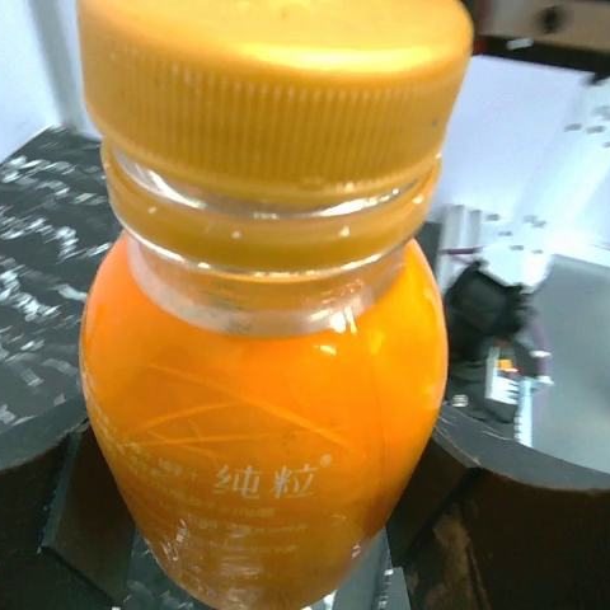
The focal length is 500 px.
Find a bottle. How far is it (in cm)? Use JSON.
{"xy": [264, 418], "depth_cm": 6.6}
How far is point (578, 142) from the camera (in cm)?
42.5
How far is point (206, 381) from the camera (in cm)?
6.6
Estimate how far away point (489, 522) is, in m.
0.070
